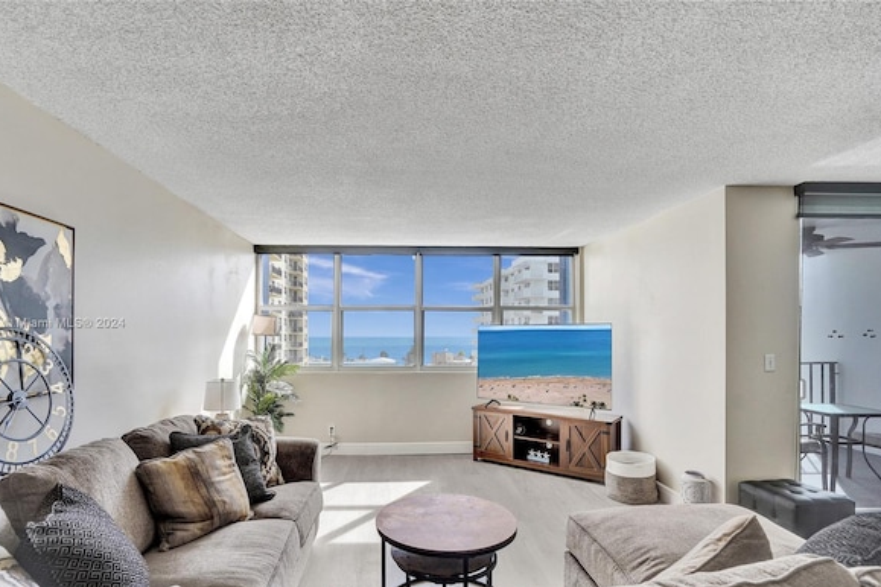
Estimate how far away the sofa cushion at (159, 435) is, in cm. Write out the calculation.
Edges: (130, 448), (197, 425)
Physical span ≈ 35.5 cm
Span in pixels = √((197 − 130)² + (448 − 425)²) = 71 px
Focal length ≈ 440 px
Depth = focal length × physical span / span in pixels = 440 × 35.5 / 71 = 220.0 cm
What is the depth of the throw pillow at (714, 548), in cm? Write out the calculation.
Edges: (652, 580), (772, 555)
Physical span ≈ 32.8 cm
Span in pixels = √((772 − 652)² + (580 − 555)²) = 123 px
Depth = focal length × physical span / span in pixels = 440 × 32.8 / 123 = 117.3 cm
